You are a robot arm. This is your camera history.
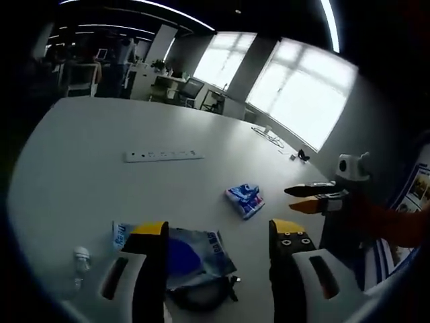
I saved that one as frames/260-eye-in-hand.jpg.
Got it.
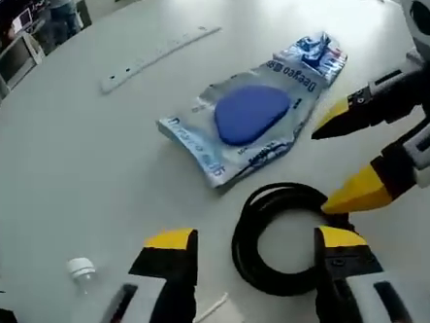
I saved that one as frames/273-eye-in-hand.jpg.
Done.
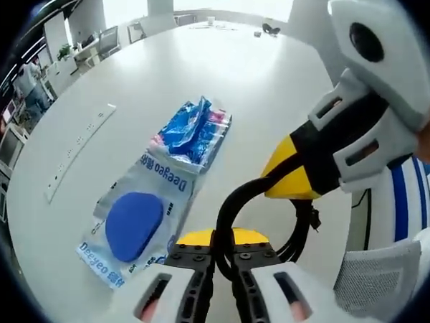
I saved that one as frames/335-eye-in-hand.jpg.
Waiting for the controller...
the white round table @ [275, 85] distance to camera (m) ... 0.38
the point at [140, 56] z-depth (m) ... 0.50
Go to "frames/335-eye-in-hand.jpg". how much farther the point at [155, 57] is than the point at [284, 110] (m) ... 0.16
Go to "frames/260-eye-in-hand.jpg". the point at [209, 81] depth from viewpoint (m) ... 3.56
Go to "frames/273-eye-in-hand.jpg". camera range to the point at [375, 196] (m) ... 0.10
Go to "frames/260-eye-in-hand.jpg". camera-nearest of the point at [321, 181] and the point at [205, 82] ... point at [321, 181]
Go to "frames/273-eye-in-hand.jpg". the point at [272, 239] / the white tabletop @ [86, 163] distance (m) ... 0.26
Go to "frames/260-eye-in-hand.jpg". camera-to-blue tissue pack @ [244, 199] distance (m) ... 0.41
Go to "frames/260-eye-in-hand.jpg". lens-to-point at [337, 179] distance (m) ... 0.23
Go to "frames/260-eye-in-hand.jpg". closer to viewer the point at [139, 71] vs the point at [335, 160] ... point at [335, 160]
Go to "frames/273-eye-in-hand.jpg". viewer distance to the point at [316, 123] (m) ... 0.24
